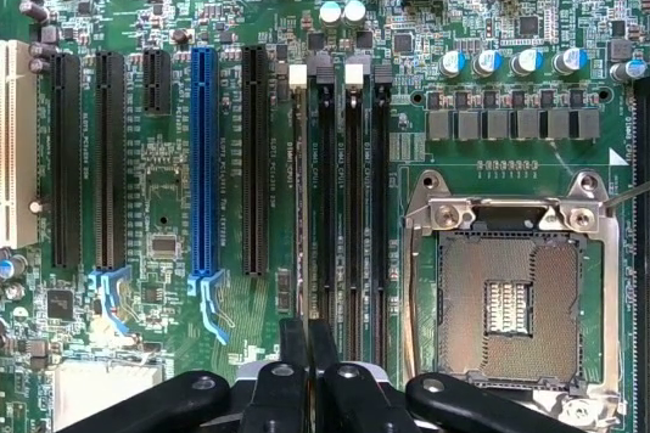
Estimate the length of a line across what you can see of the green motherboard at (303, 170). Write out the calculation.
Actual size ≈ 23.7 cm
Edge pixels: (38, 171), (633, 170)
Apparent size = sqrt((633 - 38)^2 + (171 - 170)^2) = 595 px
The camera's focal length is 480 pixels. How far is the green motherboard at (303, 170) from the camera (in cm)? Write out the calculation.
Distance from the camera = focal length * actual size / apparent size = 480 * 23.7 / 595 = 19.1 cm
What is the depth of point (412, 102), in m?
0.186
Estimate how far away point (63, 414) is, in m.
0.198
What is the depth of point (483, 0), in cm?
18.2
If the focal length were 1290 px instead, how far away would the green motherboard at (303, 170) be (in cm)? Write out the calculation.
Distance from the camera = focal length * actual size / apparent size = 1290 * 23.7 / 595 = 51.4 cm
